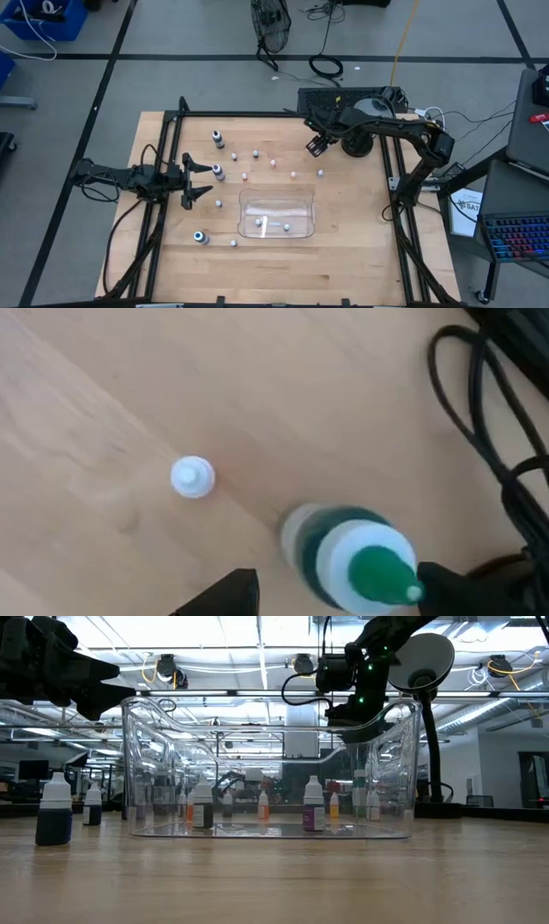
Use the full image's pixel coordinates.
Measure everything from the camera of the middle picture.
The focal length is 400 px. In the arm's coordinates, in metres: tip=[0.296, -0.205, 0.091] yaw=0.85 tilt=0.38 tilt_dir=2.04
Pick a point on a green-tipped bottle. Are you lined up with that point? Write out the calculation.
Green-tipped bottle: pixel (355, 563)
Going straight down, the gripper lands at: (340, 576)
Error right in the image ≈ 0.003 m
Error up in the image ≈ 0.004 m
Image right, in the arm's axes = (cos(yaw), sin(yaw)) = (cos(0.85), sin(0.85)) = (0.660, 0.751)
Image up, in the arm's axes = (-sin(yaw), cos(yaw)) = (-0.751, 0.660)
Move = error right * image right + error up * image up = 0.003 * (0.660, 0.751) + 0.004 * (-0.751, 0.660) = (-0.001, 0.005) m
Target = tip + move = (0.296, -0.205) + (-0.001, 0.005) = (0.295, -0.200) m
Length of the move = sqrt((-0.001)^2 + 0.005^2) = 0.005 m
Lined up (within 0.02 m)? 0.005 < 0.02, so yes
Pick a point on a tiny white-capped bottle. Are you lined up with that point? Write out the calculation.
Tiny white-capped bottle: pixel (191, 476)
Going straight down, the gripper lands at: (340, 576)
Error right in the image ≈ -0.046 m
Error up in the image ≈ 0.031 m
Image right, in the arm's axes = (cos(yaw), sin(yaw)) = (cos(0.85), sin(0.85)) = (0.660, 0.751)
Image up, in the arm's axes = (-sin(yaw), cos(yaw)) = (-0.751, 0.660)
Move = error right * image right + error up * image up = -0.046 * (0.660, 0.751) + 0.031 * (-0.751, 0.660) = (-0.054, -0.014) m
Target = tip + move = (0.296, -0.205) + (-0.054, -0.014) = (0.242, -0.219) m
Length of the move = sqrt((-0.054)^2 + (-0.014)^2) = 0.056 m
Lined up (within 0.02 m)? 0.056 >= 0.02, so no
